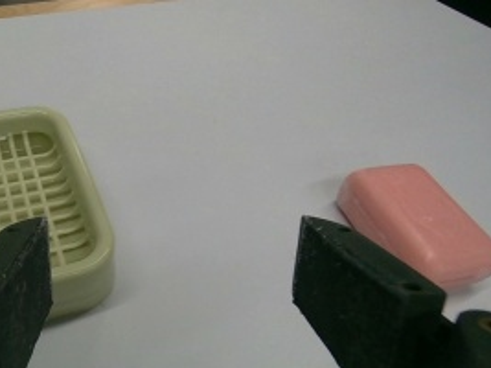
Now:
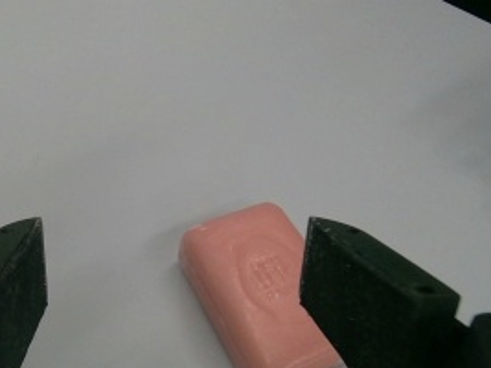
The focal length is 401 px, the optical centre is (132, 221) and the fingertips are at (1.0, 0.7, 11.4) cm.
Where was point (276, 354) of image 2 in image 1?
[440, 254]
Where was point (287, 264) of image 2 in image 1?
[434, 202]
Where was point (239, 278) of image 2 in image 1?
[399, 206]
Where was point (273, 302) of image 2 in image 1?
[427, 222]
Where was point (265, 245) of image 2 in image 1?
[415, 189]
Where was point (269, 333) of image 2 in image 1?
[429, 241]
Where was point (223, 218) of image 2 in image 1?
[379, 168]
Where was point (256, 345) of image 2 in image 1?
[420, 248]
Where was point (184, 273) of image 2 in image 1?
[340, 207]
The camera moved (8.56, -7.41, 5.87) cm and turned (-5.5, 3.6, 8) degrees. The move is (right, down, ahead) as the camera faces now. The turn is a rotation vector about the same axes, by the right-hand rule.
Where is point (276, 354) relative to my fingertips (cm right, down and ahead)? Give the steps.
Same point in image 1: (440, 254)
Lens distortion: small
Without the rotation = (440, 254) rotated by (5.5, -3.6, -8) degrees = (401, 175)
Disparity in y = 175 - 354 = -179 px
Pixels from centre = 175 - 221 = -46 px
Depth = (focal length * move down - pixels from centre * move ahead) / disparity = (401 * (-7.41) - (-46) * 5.87) / (-179) = (-2971.41 - (-270.02)) / (-179) = -2701.39 / (-179) = 15.1 cm
Right of the camera = (x - centre x) * depth / focal length = (276 - 132) * 15.1 / 401 = 5.4 cm
Down from the camera = (y - centre y) * depth / focal length = (354 - 221) * 15.1 / 401 = 5.0 cm
From the fingertips = (right, down, depth) - fingertips = (5.4, 5.0, 15.1) - (1.0, 0.7, 11.4) = (4.4, 4.3, 3.7) cm
If I closed now, would that point be between the fingertips? no
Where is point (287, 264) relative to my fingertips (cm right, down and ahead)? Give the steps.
Same point in image 1: (434, 202)
Lens distortion: small
Without the rotation = (434, 202) rotated by (5.5, -3.6, -8) degrees = (392, 126)
Disparity in y = 126 - 264 = -138 px
Pixels from centre = 126 - 221 = -95 px
Depth = (focal length * move down - pixels from centre * move ahead) / disparity = (401 * (-7.41) - (-95) * 5.87) / (-138) = (-2971.41 - (-557.65)) / (-138) = -2413.76 / (-138) = 17.5 cm
Right of the camera = (x - centre x) * depth / focal length = (287 - 132) * 17.5 / 401 = 6.8 cm
Down from the camera = (y - centre y) * depth / focal length = (264 - 221) * 17.5 / 401 = 1.9 cm
From the fingertips = (right, down, depth) - fingertips = (6.8, 1.9, 17.5) - (1.0, 0.7, 11.4) = (5.8, 1.2, 6.1) cm
If I closed now, would that point be between the fingertips? no
